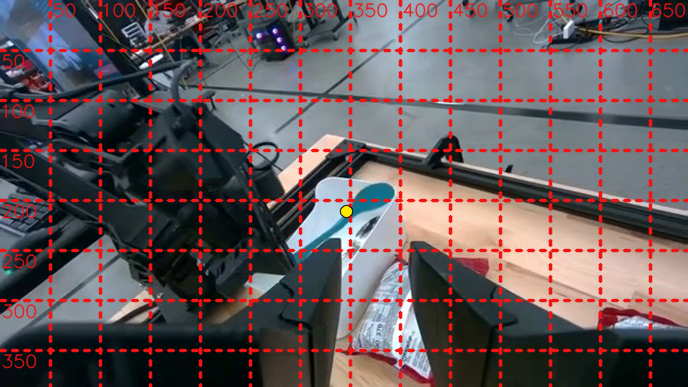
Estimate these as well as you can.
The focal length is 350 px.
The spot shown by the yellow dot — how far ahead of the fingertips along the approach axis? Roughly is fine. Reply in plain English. I'd say 40 cm.
